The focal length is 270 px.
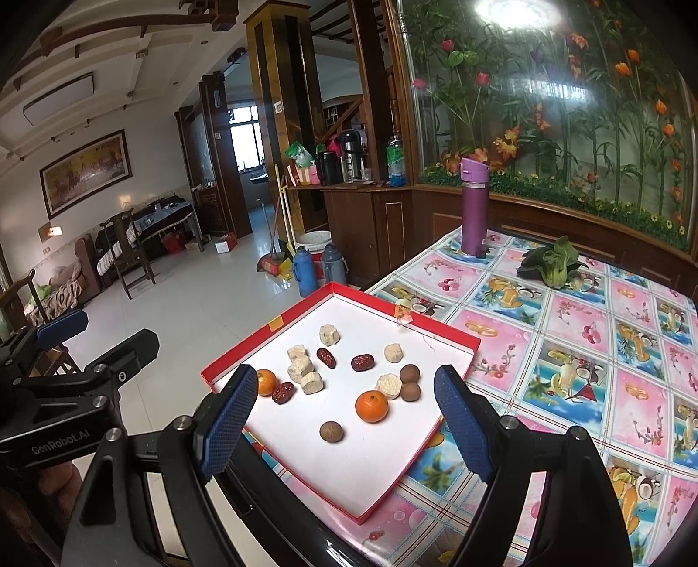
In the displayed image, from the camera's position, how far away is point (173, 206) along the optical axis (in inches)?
118.64

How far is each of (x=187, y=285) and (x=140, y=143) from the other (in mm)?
3178

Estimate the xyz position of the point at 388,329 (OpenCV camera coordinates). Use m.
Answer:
(0.060, 0.049, 0.379)

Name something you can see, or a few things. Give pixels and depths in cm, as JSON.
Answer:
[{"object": "purple bottle", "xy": [473, 205], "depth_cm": 51.3}, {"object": "fruit-patterned cloth", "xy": [568, 348], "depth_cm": 28.6}, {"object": "green bok choy", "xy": [552, 261], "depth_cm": 38.3}, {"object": "red-rimmed tray", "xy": [435, 324], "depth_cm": 34.7}]

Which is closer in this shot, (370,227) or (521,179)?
(521,179)

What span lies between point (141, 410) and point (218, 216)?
309.4cm

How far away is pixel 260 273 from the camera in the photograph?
94.05 inches

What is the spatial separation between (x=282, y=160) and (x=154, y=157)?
3.399m

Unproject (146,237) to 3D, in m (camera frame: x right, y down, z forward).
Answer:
(-2.500, -0.726, 2.633)

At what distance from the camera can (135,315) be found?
2041 mm

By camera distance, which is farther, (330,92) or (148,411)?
(330,92)

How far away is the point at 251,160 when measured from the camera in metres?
4.576

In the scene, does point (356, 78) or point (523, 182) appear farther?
point (356, 78)

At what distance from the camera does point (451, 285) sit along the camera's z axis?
0.473 m

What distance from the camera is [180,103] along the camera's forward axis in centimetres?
300.0

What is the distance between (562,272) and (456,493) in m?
0.433

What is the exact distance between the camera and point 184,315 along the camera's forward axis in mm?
1910

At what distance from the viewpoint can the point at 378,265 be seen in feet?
5.649
